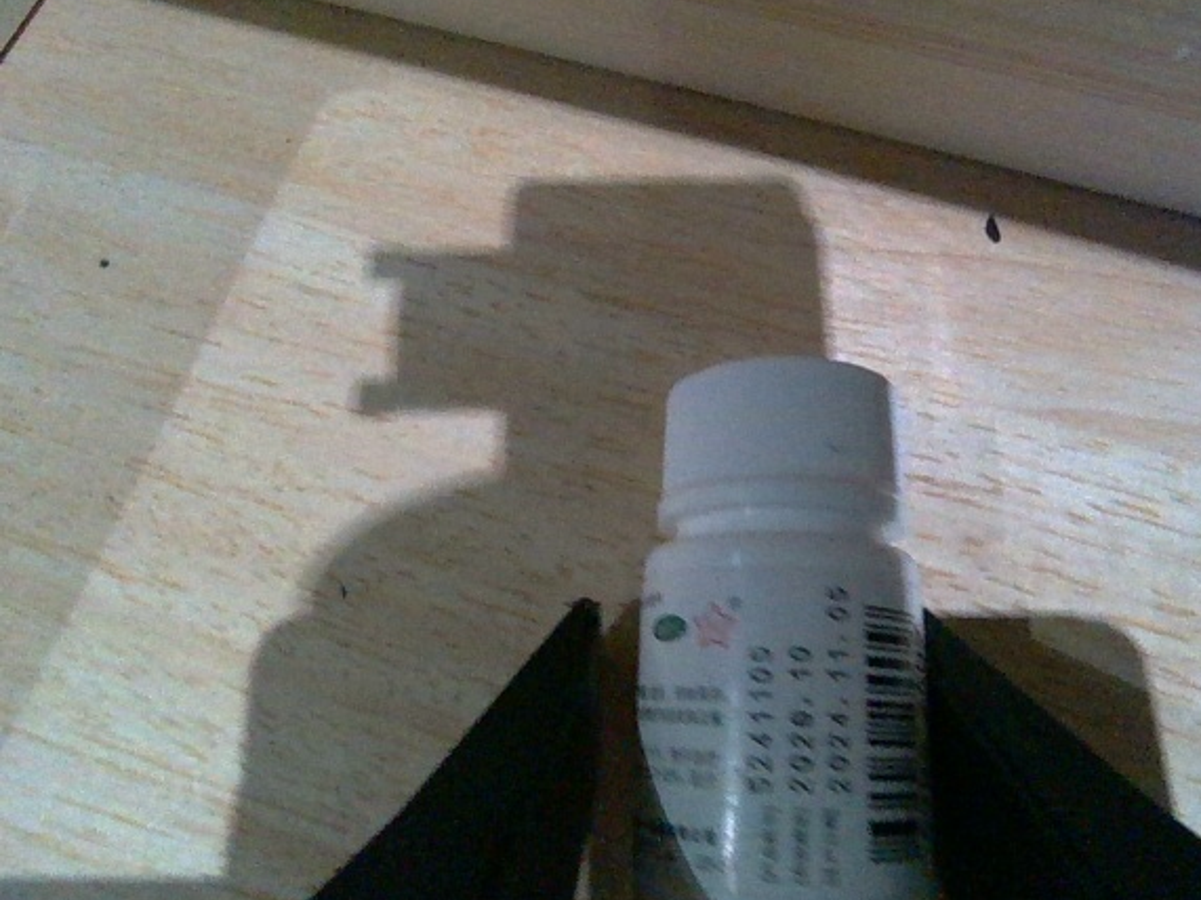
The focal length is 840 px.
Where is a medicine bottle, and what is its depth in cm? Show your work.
Pixel: (779, 543)
Opposite edges: (639, 652), (921, 648)
Apparent span = √((921 − 639)² + (652 − 648)²) = 282 px
Actual span ≈ 2.9 cm
Distance = focal length × actual span / apparent span = 840 × 2.9 / 282 = 8.6 cm
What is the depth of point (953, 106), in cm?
11.1
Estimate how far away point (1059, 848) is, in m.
0.07
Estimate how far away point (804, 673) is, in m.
0.08
